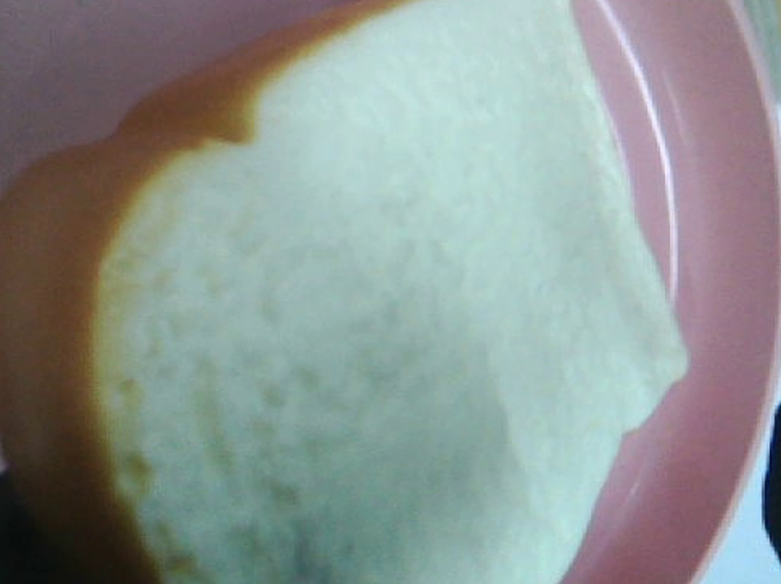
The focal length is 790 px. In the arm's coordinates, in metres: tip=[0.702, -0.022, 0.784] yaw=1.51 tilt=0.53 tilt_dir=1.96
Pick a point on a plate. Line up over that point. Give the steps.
Plate: pixel (82, 5)
Where the gripper would land: (336, 370)
Error right in the image ≈ -0.045 m
Error up in the image ≈ 0.069 m
Image right, in the arm's axes = (cos(yaw), sin(yaw)) = (cos(1.51), sin(1.51)) = (0.061, 0.998)
Image up, in the arm's axes = (-sin(yaw), cos(yaw)) = (-0.998, 0.061)
Move = error right × image right + error up × image up = -0.045 × (0.061, 0.998) + 0.069 × (-0.998, 0.061) = (-0.072, -0.041) m
New position = tip + move = (0.702, -0.022) + (-0.072, -0.041) = (0.630, -0.063) m
Distance to move = √((-0.072)² + (-0.041)²) = 0.083 m
Lined up already (within 0.02 m)? 0.083 ≥ 0.02, so no
